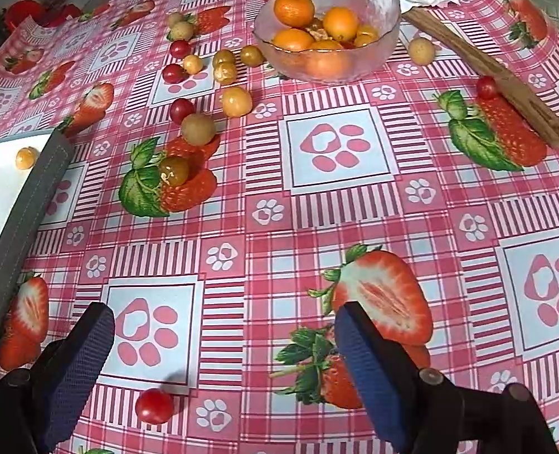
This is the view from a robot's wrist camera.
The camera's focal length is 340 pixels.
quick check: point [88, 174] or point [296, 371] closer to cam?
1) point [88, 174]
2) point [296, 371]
2
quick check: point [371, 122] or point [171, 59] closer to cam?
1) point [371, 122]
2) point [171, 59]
1
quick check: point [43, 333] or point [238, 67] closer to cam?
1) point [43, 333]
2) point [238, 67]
1
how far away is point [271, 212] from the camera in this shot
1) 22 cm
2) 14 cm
1
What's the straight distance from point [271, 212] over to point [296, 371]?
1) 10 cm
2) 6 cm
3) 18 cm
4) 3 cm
1
